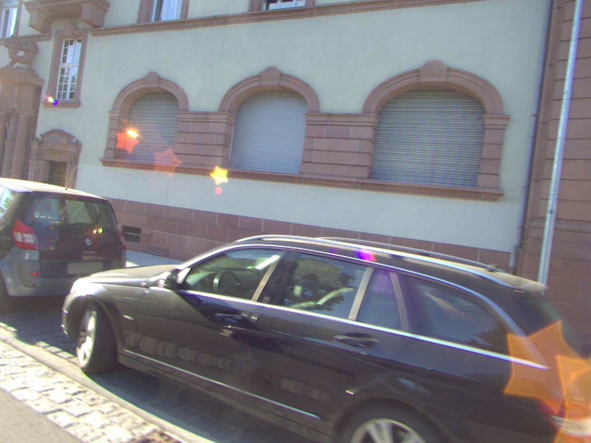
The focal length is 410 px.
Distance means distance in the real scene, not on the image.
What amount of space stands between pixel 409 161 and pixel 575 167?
3.15 metres

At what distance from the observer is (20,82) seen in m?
14.0

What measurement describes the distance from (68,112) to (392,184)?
36.4 feet

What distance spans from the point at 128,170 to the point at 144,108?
201 cm

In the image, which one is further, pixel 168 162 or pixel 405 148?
pixel 168 162

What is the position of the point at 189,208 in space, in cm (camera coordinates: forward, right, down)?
(1149, -300, -34)

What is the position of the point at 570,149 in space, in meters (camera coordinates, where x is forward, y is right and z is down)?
(7.78, 4.98, -1.25)

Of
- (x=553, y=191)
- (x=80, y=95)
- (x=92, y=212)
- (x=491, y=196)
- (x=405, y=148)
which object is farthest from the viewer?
(x=80, y=95)

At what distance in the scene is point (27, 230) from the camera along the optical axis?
4884mm

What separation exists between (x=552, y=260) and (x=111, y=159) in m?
11.7

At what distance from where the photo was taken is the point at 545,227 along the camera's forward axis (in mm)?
7778

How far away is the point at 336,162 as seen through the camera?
9951 mm

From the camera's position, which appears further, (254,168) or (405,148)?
(254,168)

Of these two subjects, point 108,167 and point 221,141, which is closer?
point 221,141

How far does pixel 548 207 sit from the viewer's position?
7870 millimetres

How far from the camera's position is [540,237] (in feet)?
25.6

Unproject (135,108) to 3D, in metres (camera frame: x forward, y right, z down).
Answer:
(12.99, -5.12, -3.49)

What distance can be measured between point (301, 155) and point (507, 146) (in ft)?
15.3

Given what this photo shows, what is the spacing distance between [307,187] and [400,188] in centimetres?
221

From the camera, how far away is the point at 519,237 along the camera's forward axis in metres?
8.33

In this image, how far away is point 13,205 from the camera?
499cm

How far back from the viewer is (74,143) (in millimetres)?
13234

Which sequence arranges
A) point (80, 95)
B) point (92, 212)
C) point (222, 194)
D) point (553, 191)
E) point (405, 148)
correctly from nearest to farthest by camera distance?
point (92, 212) < point (553, 191) < point (405, 148) < point (222, 194) < point (80, 95)
